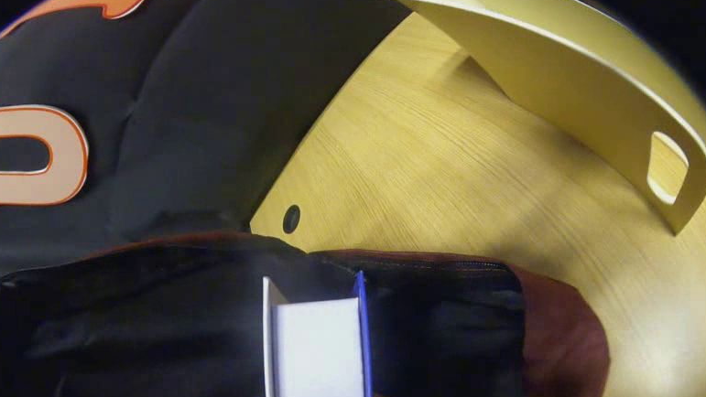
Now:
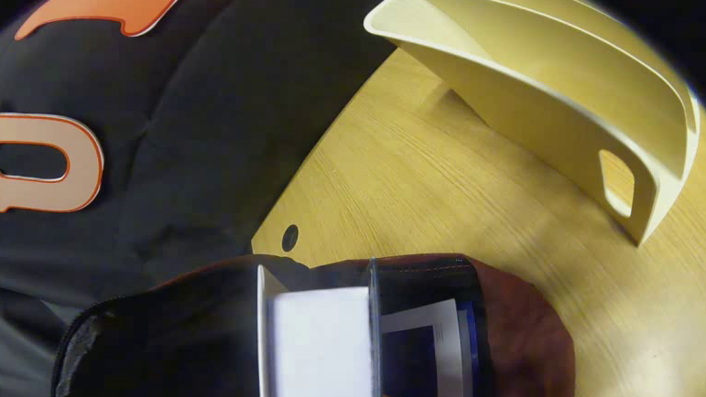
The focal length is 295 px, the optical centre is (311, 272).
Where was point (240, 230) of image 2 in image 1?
[237, 213]
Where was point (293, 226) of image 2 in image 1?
[294, 206]
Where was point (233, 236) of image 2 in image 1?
[229, 220]
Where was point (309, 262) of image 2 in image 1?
[313, 246]
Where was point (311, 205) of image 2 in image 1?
[314, 183]
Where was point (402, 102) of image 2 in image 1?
[411, 75]
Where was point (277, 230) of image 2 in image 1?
[278, 211]
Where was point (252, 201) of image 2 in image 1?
[249, 183]
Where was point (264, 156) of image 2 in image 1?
[260, 134]
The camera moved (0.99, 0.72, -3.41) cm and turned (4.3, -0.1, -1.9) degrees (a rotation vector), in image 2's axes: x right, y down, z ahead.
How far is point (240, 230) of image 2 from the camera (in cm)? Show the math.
Match in image 1: (237, 213)
Lens distortion: too large to triangulate
Depth ≈ 64.8 cm
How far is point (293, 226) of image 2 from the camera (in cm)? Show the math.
Match in image 1: (294, 206)
Lens distortion: too large to triangulate
Depth ≈ 53.8 cm
